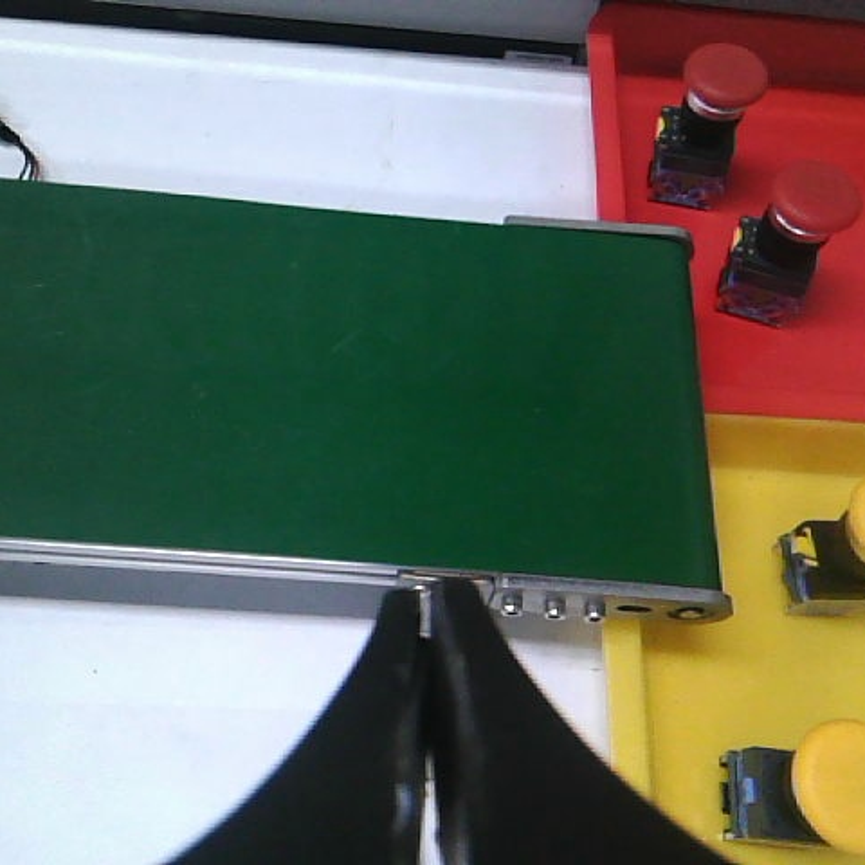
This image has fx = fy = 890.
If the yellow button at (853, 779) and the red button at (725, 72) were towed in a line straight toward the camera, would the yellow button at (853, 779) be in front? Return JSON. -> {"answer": "yes"}
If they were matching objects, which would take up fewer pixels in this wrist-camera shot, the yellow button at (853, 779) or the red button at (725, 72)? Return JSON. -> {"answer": "the red button"}
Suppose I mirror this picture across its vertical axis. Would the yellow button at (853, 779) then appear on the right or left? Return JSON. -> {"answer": "left"}
